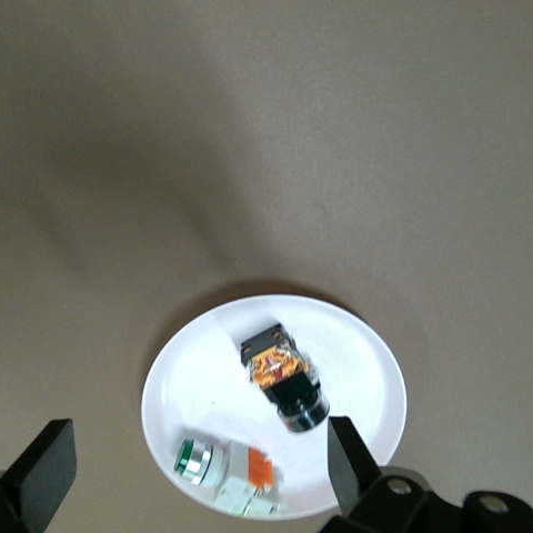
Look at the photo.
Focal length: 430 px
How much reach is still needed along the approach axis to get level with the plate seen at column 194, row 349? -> About 13.3 centimetres along the axis.
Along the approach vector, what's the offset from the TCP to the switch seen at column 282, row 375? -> Roughly 10.9 centimetres.
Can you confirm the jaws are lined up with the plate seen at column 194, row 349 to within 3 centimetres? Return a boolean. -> true
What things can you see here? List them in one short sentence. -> I can see a white plate holding two switch-like electrical parts, plus the black gripper fingers.
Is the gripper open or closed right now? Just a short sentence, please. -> The gripper is open.
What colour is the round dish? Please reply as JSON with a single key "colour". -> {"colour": "white"}
